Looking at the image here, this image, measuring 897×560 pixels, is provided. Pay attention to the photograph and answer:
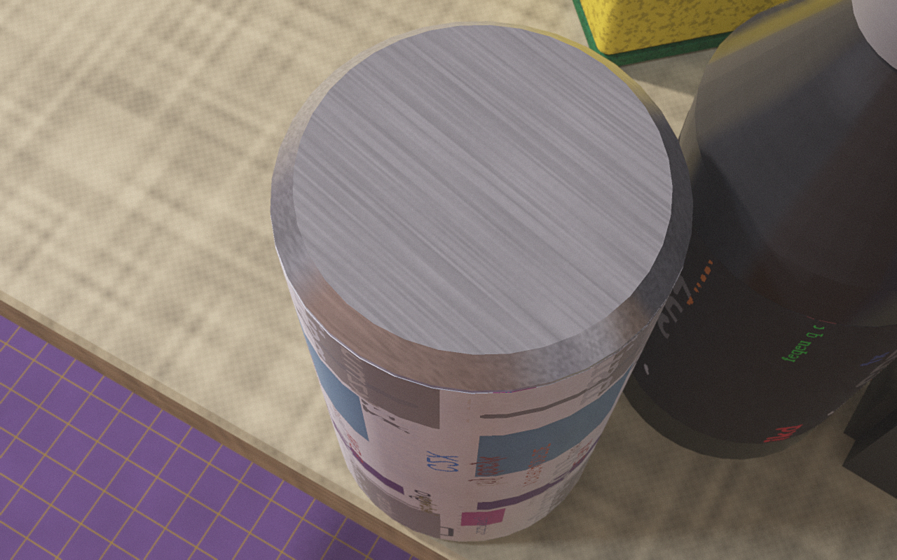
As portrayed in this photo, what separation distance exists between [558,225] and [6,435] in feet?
2.919

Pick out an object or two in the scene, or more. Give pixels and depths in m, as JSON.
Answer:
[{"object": "can", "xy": [477, 263], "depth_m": 0.153}]

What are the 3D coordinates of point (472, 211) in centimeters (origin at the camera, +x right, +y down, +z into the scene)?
(0.4, -1.0, 15.7)

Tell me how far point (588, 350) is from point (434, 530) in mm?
109

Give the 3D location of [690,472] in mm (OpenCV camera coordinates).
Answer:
(61, 49, 264)

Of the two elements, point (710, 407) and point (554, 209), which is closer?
point (554, 209)

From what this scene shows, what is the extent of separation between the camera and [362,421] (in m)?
0.186

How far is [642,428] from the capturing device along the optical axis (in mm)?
269

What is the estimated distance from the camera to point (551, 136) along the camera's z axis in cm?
16.2

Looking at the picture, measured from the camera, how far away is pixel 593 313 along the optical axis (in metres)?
0.150

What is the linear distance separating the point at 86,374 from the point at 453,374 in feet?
2.874

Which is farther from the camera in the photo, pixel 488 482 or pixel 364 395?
pixel 488 482

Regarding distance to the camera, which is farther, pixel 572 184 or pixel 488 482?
pixel 488 482

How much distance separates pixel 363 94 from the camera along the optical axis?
0.165 m

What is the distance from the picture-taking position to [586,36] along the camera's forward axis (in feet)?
1.044

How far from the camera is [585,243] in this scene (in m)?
0.155

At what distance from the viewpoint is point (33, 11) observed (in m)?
0.324

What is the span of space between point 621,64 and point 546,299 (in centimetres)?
18.2
